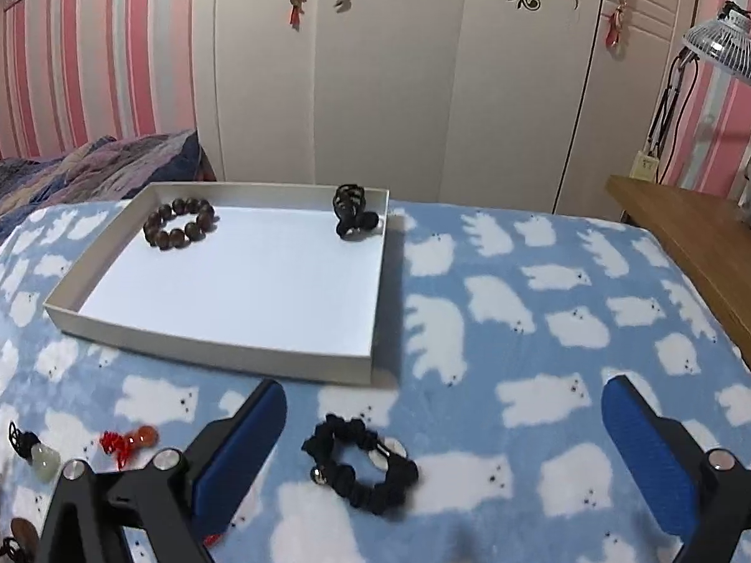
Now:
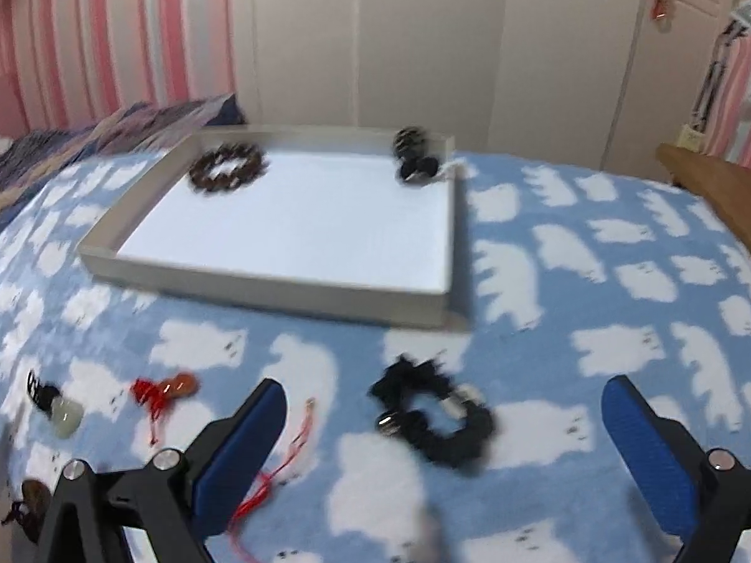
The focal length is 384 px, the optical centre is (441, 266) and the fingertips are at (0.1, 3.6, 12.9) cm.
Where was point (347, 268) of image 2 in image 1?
[286, 327]
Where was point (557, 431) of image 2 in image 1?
[477, 480]
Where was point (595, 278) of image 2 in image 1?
[524, 328]
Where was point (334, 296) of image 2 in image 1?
[273, 356]
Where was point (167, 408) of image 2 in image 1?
[132, 458]
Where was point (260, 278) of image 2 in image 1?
[208, 339]
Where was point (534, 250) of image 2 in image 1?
[465, 303]
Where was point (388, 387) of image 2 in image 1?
[319, 443]
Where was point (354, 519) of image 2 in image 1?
[293, 557]
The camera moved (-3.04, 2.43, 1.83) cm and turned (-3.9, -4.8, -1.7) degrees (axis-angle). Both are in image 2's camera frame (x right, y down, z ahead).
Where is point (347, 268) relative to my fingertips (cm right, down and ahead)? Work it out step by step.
In image 1: (286, 327)
Lens distortion: too large to triangulate
Depth by eye: about 28.6 cm
Right of the camera: about -7.2 cm
Down from the camera: about 0.2 cm
Offset = (right, down, depth) - fingertips = (-7.2, 0.2, 28.6) - (0.1, 3.6, 12.9) = (-7.3, -3.4, 15.7) cm
Would the fingertips close on that exact spot? no
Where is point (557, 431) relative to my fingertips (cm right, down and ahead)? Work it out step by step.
In image 1: (477, 480)
Lens distortion: too large to triangulate
Depth by eye: about 20.3 cm
Right of the camera: about 6.8 cm
Down from the camera: about 9.7 cm
Offset = (right, down, depth) - fingertips = (6.8, 9.7, 20.3) - (0.1, 3.6, 12.9) = (6.7, 6.1, 7.4) cm
Would the fingertips close on that exact spot? no
